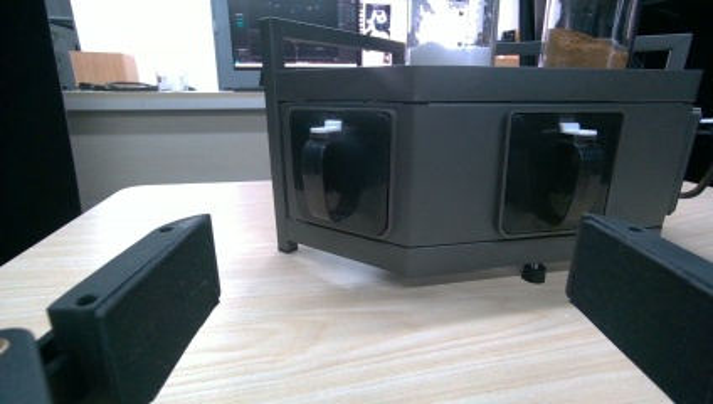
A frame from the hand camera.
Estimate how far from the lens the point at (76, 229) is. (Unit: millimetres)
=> ~393mm
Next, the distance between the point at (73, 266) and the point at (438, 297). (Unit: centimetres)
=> ~30.4cm
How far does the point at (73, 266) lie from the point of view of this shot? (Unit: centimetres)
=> ~30.9cm
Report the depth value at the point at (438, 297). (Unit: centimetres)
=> ~26.2cm
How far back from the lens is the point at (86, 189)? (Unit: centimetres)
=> ~150.4cm
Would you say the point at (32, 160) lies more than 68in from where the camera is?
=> No
